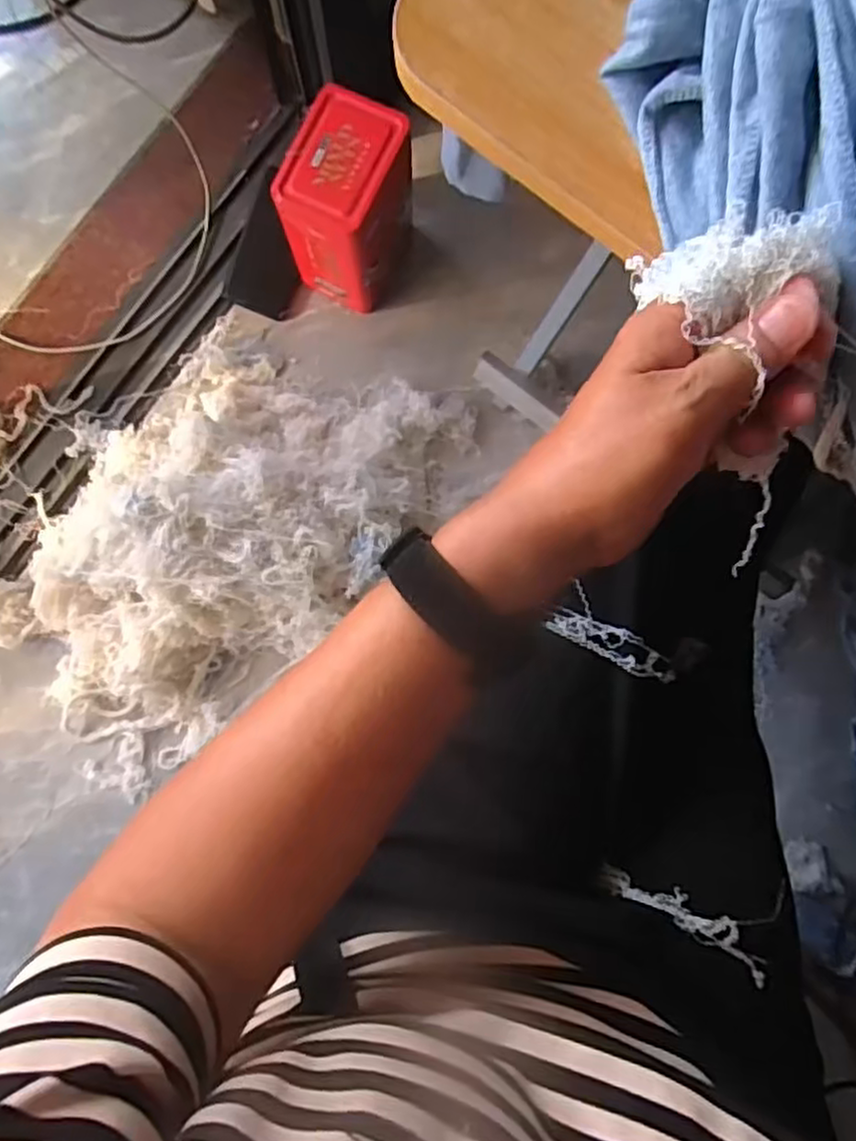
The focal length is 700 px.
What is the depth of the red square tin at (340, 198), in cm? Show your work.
Opposite edges: (340, 86), (340, 305)
Actual size: about 22.7 cm
Apparent size = 305 - 86 = 219 px
Depth = focal length * actual size / apparent size = 700 * 22.7 / 219 = 72.6 cm
